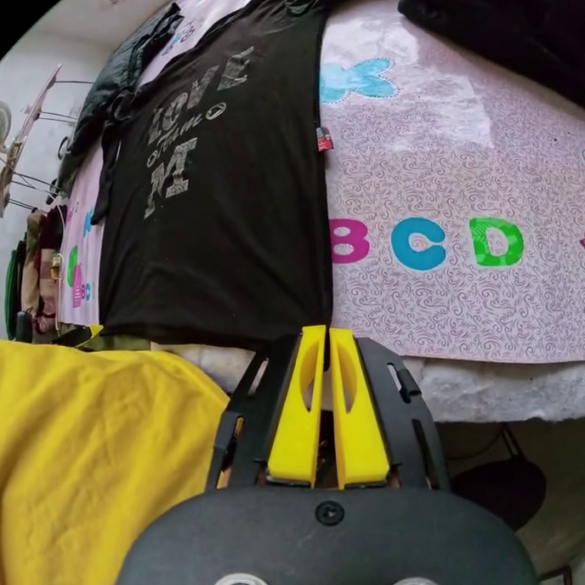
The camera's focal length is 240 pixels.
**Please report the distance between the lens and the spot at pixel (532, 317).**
0.124 m from the camera.

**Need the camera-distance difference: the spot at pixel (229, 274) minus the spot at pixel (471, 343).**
Around 0.111 m deeper.

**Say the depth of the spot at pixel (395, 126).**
Maybe 0.192 m.

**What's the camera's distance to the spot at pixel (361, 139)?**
It's about 0.205 m away.

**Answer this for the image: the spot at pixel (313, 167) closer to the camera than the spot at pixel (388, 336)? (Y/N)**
N

